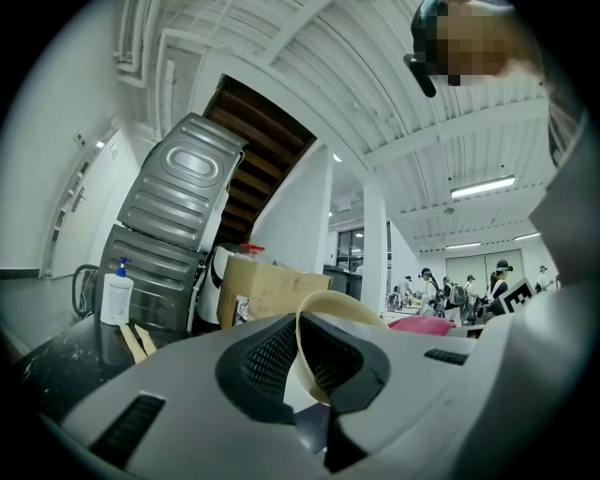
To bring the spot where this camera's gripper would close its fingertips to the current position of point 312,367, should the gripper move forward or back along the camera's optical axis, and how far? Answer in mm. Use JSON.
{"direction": "back", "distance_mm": 26}

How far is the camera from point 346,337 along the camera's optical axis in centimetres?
6.8

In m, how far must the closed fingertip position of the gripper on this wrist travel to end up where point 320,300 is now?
0.028

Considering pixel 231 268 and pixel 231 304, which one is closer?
pixel 231 304

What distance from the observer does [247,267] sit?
0.640 meters

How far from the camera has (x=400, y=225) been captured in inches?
122.15

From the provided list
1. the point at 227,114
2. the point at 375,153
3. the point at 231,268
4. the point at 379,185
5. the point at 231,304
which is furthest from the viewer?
the point at 379,185

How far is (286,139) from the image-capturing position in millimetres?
1509

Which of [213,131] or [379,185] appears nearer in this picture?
[213,131]

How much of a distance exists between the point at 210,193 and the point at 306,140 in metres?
1.452

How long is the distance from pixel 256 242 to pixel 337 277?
1.352 meters

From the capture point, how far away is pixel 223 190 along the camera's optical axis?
82.3 centimetres

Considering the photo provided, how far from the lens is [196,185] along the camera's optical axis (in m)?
0.656

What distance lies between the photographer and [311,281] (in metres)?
0.787

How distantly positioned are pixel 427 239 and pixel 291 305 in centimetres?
504.3

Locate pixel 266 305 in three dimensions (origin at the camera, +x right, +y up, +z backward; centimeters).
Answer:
(-15.1, -30.2, -60.3)

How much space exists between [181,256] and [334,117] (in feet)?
6.057

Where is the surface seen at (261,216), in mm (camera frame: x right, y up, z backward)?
(-635, 381, -2259)

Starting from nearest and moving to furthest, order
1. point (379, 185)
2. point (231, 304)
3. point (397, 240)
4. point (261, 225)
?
point (231, 304) < point (379, 185) < point (261, 225) < point (397, 240)

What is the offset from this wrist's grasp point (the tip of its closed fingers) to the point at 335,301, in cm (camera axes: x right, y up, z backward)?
(2.9, -1.2, -3.0)

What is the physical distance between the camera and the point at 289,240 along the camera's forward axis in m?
1.496

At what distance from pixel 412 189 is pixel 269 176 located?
251.9 cm

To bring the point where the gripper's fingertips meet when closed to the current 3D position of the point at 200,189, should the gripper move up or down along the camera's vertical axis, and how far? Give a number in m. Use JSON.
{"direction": "up", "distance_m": 0.329}

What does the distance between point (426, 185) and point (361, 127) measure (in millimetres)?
1617

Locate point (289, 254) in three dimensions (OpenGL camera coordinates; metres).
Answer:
(-0.107, -0.155, -1.417)

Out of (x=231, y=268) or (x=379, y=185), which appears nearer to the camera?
(x=231, y=268)

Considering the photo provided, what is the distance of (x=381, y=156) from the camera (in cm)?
154.7
